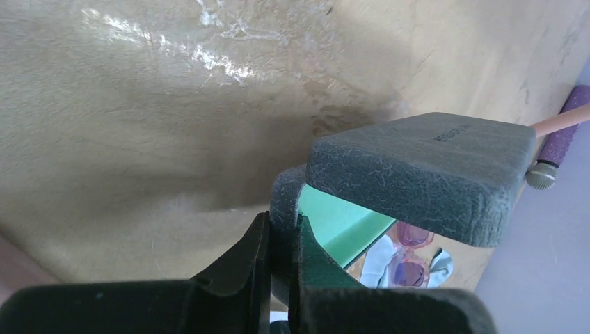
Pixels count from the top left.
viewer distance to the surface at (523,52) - 38.4 centimeters
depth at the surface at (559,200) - 65.2 centimeters
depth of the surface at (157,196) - 14.5 centimeters
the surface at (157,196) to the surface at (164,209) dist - 0.8 centimeters
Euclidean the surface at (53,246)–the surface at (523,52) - 50.7 centimeters
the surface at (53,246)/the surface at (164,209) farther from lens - The surface at (164,209)
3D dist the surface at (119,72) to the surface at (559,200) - 84.4 centimeters
